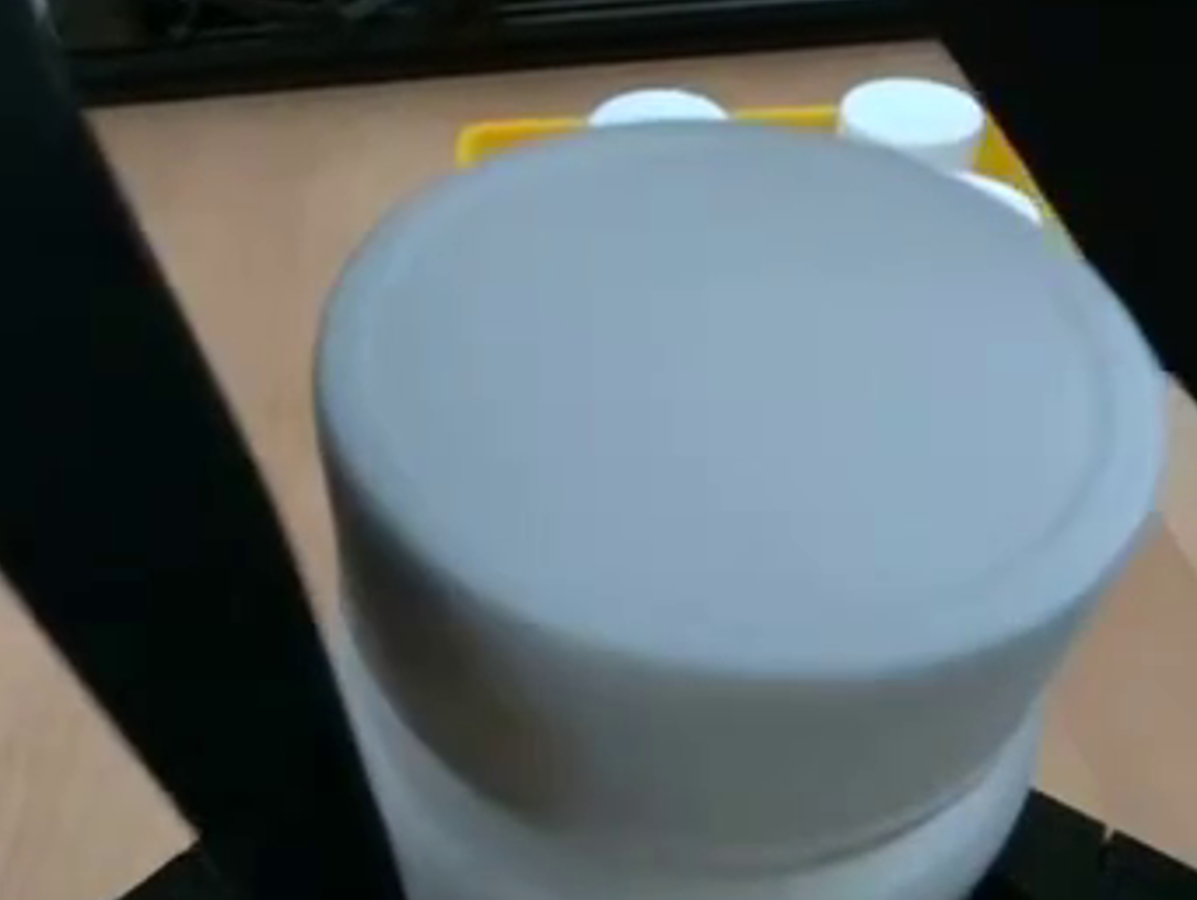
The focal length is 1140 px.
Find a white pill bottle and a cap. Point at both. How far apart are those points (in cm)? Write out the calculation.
White pill bottle: pixel (743, 432), depth ≈ 4.6 cm
Cap: pixel (915, 117), depth ≈ 29.4 cm
Offset in the image plane ≈ 14.5 cm
Depth offset = 29.4 - 4.6 = 24.8 cm
Distance = √(offset in the image plane² + depth offset²) = √(14.5² + 24.8²) = 28.7 cm
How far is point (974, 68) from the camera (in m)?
0.07
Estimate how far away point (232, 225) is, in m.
0.41
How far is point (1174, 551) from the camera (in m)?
0.28
